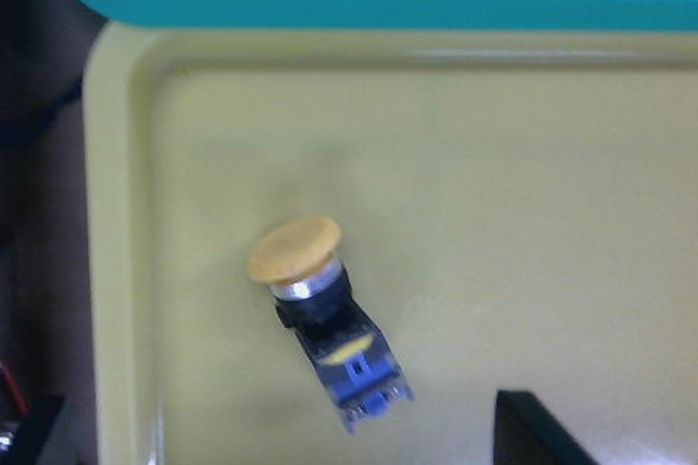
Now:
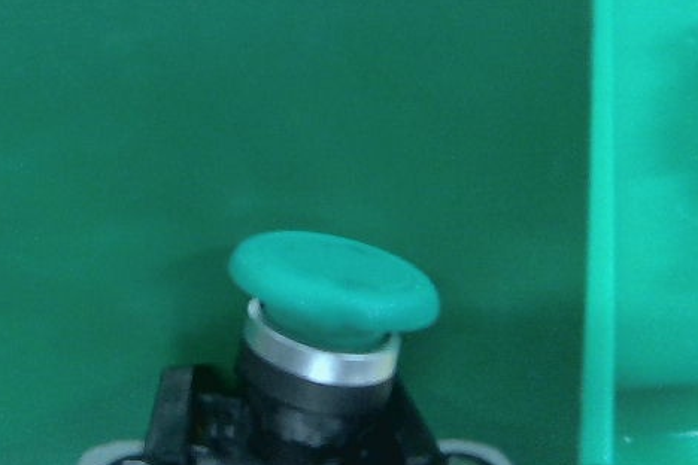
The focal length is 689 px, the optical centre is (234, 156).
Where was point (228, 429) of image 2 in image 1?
moved
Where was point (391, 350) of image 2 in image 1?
moved
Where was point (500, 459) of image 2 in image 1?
on the gripper
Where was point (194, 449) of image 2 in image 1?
on the gripper
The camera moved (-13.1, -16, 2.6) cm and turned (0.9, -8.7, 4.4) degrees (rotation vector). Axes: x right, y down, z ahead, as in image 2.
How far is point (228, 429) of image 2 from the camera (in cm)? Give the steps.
In image 1: it moved, so can't triangulate
Depth: about 13.8 cm
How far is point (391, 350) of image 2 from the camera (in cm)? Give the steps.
In image 1: it moved, so can't triangulate
Depth: about 13.4 cm
